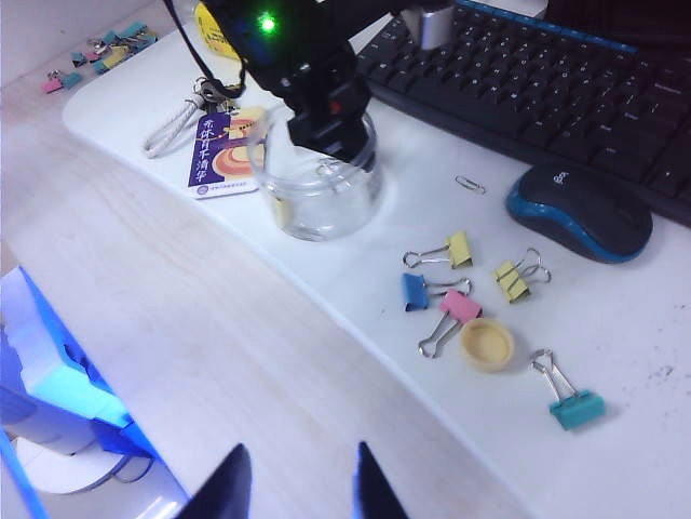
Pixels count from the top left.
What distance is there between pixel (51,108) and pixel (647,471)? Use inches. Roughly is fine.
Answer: 30 in
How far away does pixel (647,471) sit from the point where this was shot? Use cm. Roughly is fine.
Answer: 27 cm
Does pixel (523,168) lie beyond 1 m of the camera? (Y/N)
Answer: N
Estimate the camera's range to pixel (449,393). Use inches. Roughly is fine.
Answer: 12 in
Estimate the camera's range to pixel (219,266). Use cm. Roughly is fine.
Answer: 47 cm
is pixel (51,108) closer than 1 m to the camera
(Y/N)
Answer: Y
